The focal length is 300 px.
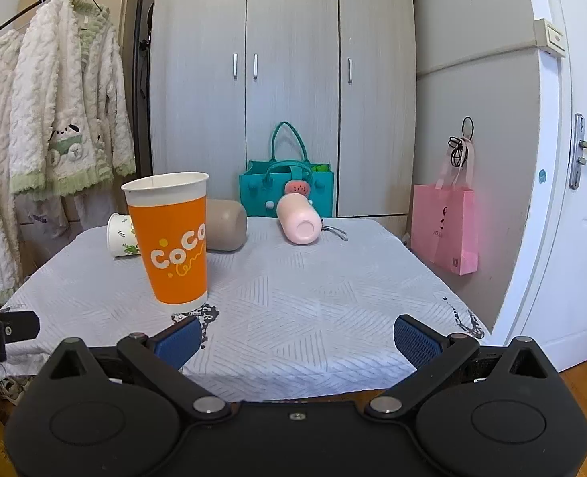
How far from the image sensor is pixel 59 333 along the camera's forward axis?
22.4cm

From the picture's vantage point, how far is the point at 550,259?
647 millimetres

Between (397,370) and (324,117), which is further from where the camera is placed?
(324,117)

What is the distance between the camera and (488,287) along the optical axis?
769 mm

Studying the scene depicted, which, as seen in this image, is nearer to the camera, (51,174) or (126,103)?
(51,174)

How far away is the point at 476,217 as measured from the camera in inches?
31.44

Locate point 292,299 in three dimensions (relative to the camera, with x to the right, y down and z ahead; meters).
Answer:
(-0.001, 0.068, 0.327)

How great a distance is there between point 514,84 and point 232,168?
0.983 meters

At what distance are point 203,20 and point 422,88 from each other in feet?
3.043

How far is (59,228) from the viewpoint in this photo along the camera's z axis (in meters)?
1.077

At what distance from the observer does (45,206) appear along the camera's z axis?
976 mm

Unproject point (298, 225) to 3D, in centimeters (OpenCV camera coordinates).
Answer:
(0.7, -2.0, 46.0)

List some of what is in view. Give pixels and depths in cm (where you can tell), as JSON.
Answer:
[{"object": "pink cup", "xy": [300, 224], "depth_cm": 46.0}, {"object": "grey wardrobe", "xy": [285, 93], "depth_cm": 100.8}, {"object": "teal bag", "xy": [287, 191]}, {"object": "pink bag", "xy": [447, 229], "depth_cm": 88.6}, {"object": "white leaf-print paper cup", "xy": [120, 240], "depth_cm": 38.9}, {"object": "brown cup", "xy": [225, 229], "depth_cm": 42.0}]

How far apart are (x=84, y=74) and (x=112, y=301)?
0.801 meters

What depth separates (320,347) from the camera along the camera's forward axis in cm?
25.4

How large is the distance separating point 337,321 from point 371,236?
0.867 ft

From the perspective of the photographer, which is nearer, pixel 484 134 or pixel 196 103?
pixel 484 134

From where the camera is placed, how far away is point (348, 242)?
1.607 feet
